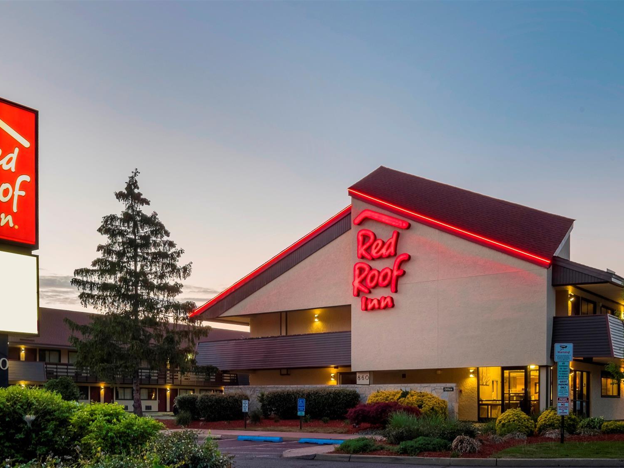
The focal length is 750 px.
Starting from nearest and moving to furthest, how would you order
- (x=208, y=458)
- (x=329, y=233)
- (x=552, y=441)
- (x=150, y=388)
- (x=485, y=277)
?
(x=208, y=458) → (x=552, y=441) → (x=485, y=277) → (x=329, y=233) → (x=150, y=388)

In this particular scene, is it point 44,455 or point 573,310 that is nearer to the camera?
point 44,455

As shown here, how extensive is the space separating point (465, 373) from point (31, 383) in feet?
119

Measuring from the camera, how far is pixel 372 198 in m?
36.8

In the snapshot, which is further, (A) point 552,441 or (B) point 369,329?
(B) point 369,329

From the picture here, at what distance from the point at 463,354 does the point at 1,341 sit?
76.3 feet

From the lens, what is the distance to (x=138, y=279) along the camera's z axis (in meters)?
41.8

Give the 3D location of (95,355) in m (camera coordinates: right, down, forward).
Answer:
(-11.96, 6.68, 40.81)

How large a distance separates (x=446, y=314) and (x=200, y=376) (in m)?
35.7

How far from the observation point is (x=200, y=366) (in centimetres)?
4245

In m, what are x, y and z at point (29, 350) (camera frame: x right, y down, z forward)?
(-22.45, 9.21, 58.50)

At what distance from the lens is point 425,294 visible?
34677 millimetres

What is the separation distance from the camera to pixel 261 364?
40684 mm

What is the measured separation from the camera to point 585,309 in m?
36.0

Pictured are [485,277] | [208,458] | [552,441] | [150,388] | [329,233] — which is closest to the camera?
[208,458]

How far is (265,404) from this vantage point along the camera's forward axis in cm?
3570

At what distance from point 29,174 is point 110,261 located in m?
27.9

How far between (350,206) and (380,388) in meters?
9.53

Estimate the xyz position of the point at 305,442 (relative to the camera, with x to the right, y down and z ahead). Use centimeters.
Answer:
(-23, 714, 2555)

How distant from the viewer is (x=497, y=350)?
32211 millimetres

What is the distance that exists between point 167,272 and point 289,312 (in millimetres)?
7347

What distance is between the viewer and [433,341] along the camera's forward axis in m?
34.2

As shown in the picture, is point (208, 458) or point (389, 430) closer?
point (208, 458)
